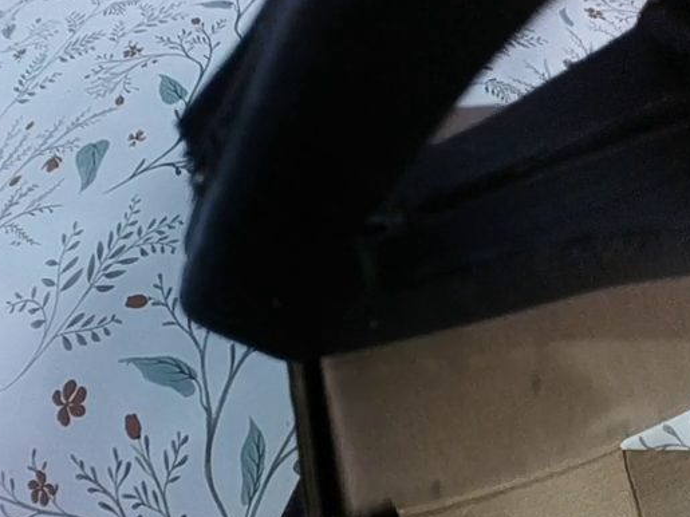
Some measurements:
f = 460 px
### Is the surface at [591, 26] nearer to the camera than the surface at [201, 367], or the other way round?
The surface at [201, 367] is nearer the lens.

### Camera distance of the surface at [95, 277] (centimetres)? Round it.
Looks like 17 centimetres.

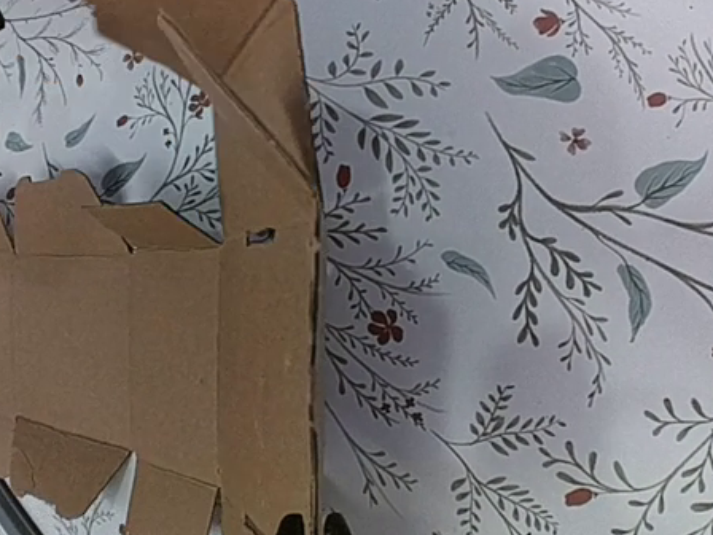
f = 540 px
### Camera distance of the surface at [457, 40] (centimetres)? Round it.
Looks like 21 centimetres.

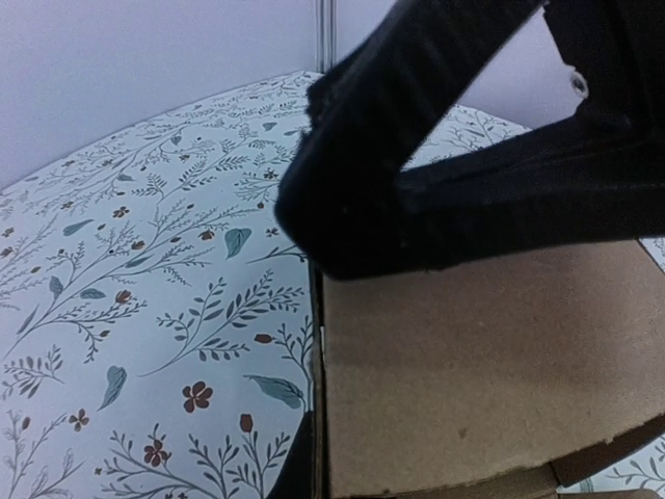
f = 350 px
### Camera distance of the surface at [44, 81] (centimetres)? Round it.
Looks like 32 centimetres.

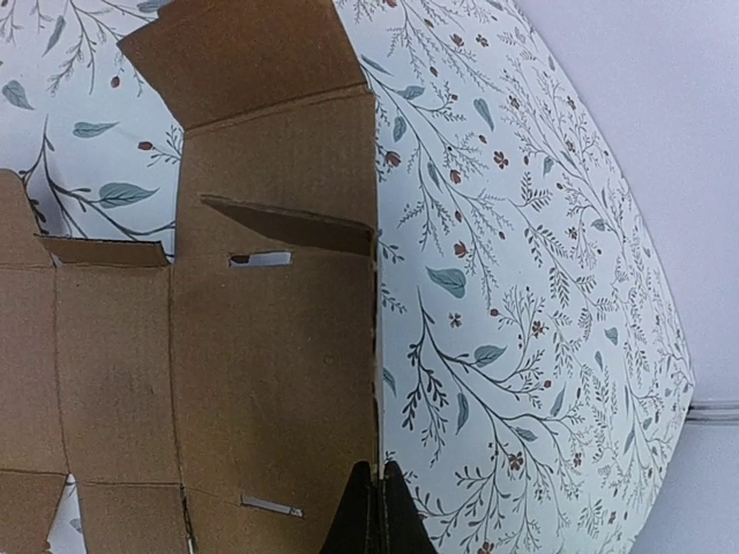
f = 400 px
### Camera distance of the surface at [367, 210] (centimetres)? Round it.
Looks like 13 centimetres.

